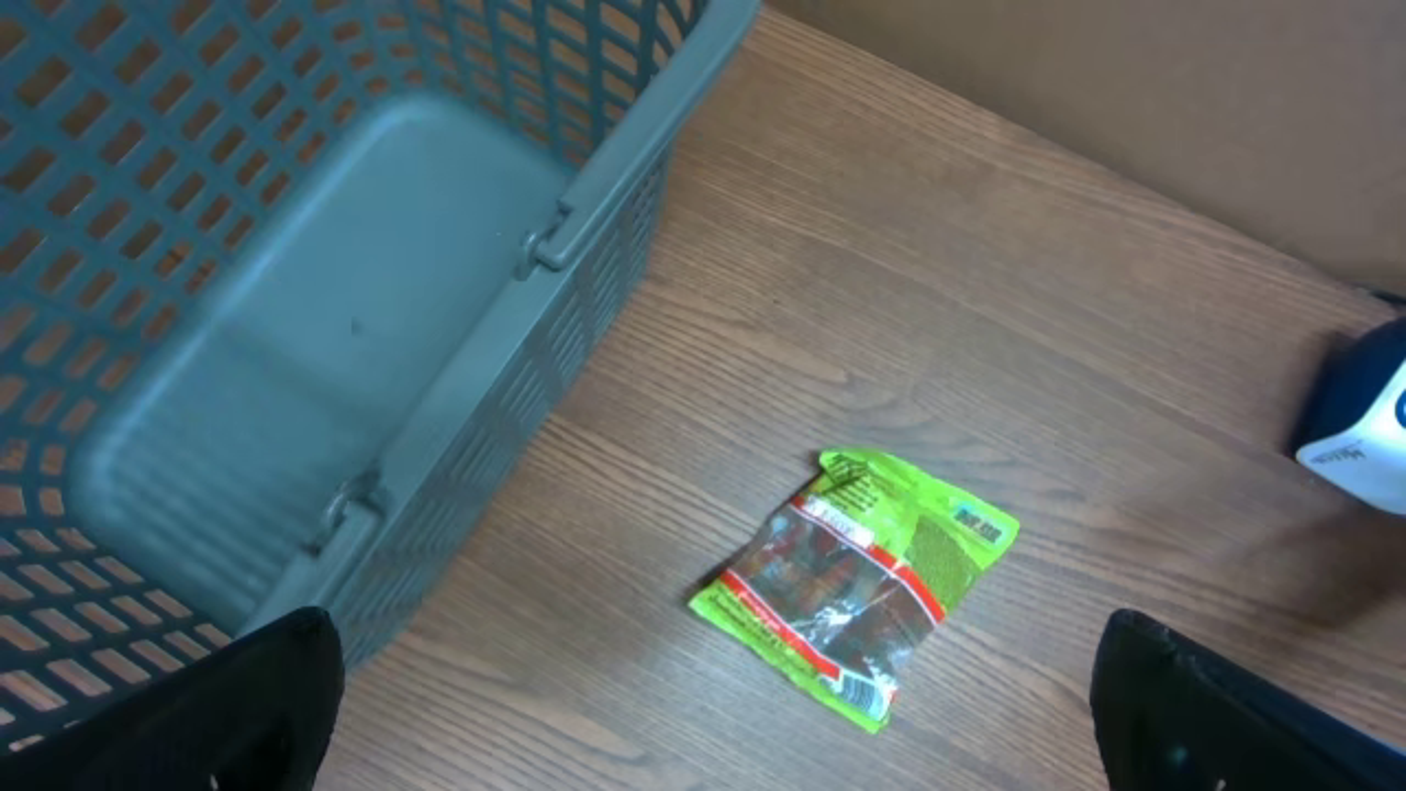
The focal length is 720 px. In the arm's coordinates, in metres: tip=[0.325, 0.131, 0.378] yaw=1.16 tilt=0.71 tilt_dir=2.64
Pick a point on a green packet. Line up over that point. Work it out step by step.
Green packet: at (871, 552)
Going straight down, the gripper lands at: (656, 595)
Gap right in the image ≈ 0.132 m
Gap up in the image ≈ 0.027 m
Image right, in the arm's axes = (cos(yaw), sin(yaw)) = (cos(1.16), sin(1.16)) = (0.399, 0.917)
Image up, in the arm's axes = (-sin(yaw), cos(yaw)) = (-0.917, 0.399)
Move = gap right · image right + gap up · image up = 0.132 · (0.399, 0.917) + 0.027 · (-0.917, 0.399) = (0.028, 0.132) m
Goal = tip + move = (0.325, 0.131) + (0.028, 0.132) = (0.353, 0.263) m
Distance to move = √(0.028² + 0.132²) = 0.135 m
Lined up to begin with (within 0.02 m)? 0.135 ≥ 0.02, so no
